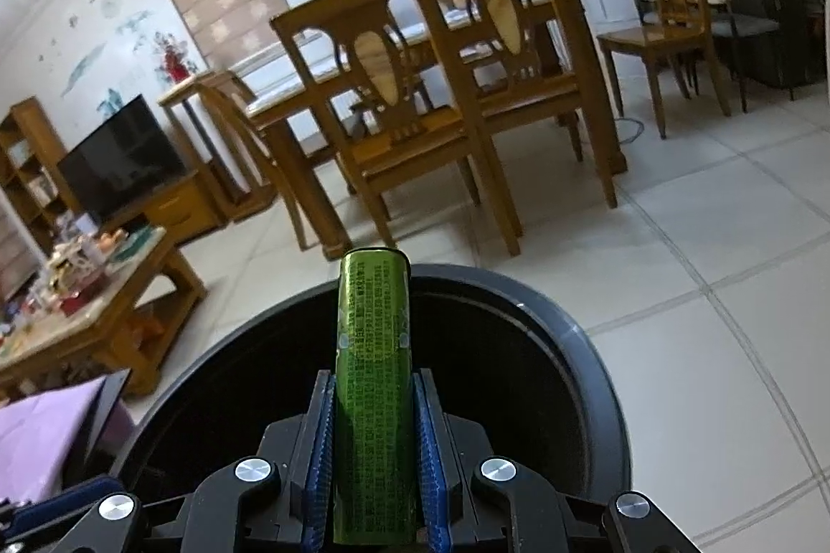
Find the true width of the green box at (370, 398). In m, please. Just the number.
0.021

